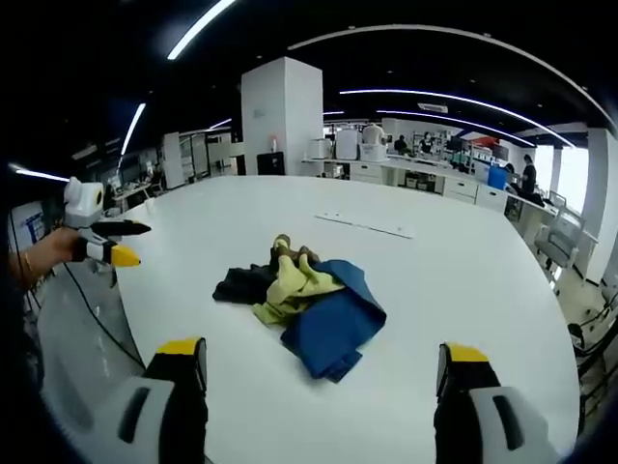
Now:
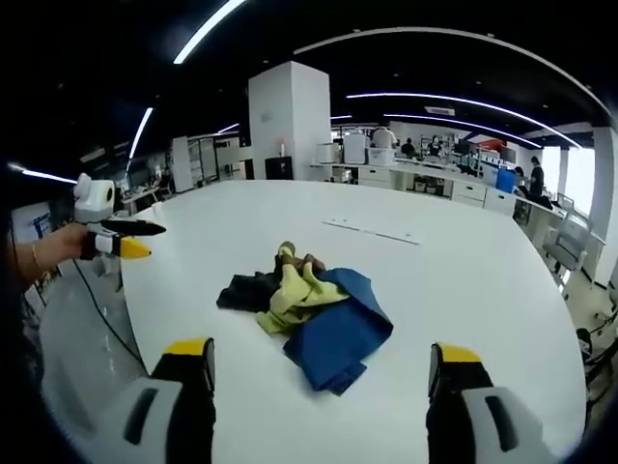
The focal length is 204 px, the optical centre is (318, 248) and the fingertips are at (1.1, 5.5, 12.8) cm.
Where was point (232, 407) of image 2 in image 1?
[228, 399]
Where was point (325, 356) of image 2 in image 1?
[323, 345]
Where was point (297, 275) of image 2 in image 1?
[294, 267]
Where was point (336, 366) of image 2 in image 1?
[333, 355]
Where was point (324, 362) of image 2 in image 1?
[322, 350]
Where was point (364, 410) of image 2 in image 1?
[361, 398]
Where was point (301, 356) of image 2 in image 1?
[299, 345]
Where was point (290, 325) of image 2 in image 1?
[287, 315]
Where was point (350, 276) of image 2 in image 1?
[344, 267]
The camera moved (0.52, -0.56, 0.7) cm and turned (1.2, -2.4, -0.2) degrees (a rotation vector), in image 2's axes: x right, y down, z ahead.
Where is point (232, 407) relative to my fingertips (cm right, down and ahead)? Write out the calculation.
Match in image 1: (228, 399)
Lens distortion: too large to triangulate
Depth ≈ 15.5 cm
Right of the camera ≈ -9.3 cm
Down from the camera ≈ 17.1 cm
Offset = (right, down, depth) − fingertips = (-9.3, 17.1, 15.5) − (1.1, 5.5, 12.8) = (-10.4, 11.6, 2.7) cm
Between the fingers? no
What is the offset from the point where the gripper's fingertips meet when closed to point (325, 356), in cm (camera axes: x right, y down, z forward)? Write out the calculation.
Match in image 1: (323, 345)
Lens distortion: small
Without the rotation = (323, 345) rotated by (-1.2, 2.4, 0.2) degrees = (331, 351)
Disparity in x = 331 − 325 = 6 px, too small to triangulate
Depth ≈ 20.1 cm
Right of the camera ≈ 0.8 cm
Down from the camera ≈ 11.8 cm
Offset = (right, down, depth) − fingertips = (0.8, 11.8, 20.1) − (1.1, 5.5, 12.8) = (-0.3, 6.3, 7.3) cm
Between the fingers? no
